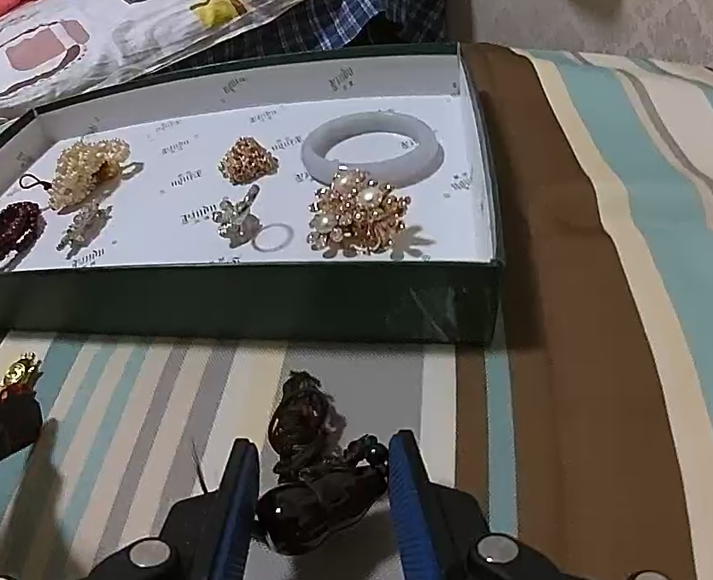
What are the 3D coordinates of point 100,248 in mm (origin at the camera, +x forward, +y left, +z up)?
(235, 125, 22)

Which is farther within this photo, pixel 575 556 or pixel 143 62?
pixel 143 62

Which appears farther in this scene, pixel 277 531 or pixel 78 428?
pixel 78 428

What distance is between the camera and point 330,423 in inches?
5.97

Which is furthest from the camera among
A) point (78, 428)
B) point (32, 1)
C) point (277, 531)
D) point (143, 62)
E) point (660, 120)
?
point (32, 1)

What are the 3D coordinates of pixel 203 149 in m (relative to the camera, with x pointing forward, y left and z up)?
(0.297, 0.090, 0.086)

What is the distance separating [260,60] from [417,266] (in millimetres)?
235

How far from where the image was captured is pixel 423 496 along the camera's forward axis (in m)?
0.090

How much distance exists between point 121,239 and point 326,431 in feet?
0.510

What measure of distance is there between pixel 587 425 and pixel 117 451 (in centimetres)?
14.6

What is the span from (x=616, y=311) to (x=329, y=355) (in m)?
0.102

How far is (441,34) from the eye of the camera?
96.1 centimetres

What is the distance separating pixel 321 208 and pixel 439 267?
0.285 ft

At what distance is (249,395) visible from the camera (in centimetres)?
16.3

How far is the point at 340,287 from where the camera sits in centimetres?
15.5

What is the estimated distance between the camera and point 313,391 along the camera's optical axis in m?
0.150

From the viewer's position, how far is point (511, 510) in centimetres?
12.4

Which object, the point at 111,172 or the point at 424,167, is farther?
the point at 111,172

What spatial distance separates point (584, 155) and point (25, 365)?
275 millimetres

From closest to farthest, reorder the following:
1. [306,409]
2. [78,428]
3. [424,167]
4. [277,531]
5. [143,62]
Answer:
1. [277,531]
2. [306,409]
3. [78,428]
4. [424,167]
5. [143,62]

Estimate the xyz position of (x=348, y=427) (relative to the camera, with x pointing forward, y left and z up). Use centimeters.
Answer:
(15.0, 0.2, -4.0)

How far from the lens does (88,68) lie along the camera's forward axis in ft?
1.999

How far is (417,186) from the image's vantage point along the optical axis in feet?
0.781
